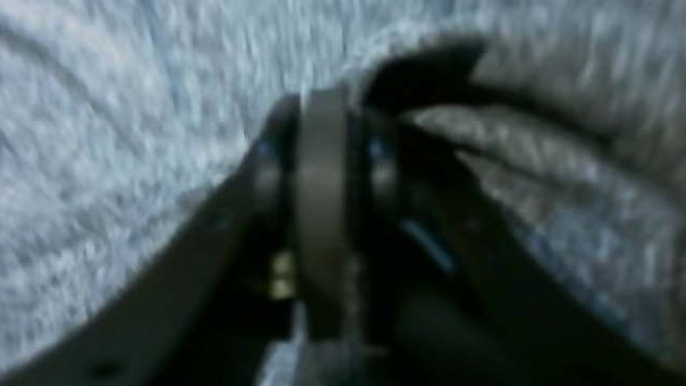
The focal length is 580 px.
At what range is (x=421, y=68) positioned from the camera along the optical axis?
0.385 feet

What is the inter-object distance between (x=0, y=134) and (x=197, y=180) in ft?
0.286

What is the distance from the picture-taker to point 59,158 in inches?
7.52

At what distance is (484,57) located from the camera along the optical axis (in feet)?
0.379

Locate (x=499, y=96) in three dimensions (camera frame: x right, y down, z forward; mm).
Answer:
(31, -19, 113)

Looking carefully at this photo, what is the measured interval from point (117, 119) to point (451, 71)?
110 millimetres

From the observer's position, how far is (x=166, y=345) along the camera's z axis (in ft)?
0.212

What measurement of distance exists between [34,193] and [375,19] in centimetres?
12.8

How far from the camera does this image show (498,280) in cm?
7.2

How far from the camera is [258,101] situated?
15.7 centimetres

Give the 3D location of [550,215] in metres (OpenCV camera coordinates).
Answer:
(0.039, 0.004, 0.107)

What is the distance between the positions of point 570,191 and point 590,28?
0.036 m

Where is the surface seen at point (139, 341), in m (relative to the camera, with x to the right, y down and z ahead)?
(-0.022, 0.016, 0.065)

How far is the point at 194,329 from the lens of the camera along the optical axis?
6.8 cm

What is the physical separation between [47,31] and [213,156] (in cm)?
8.3

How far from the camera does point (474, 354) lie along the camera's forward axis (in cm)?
6.9

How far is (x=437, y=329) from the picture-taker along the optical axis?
0.256 feet

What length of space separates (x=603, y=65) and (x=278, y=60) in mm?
82
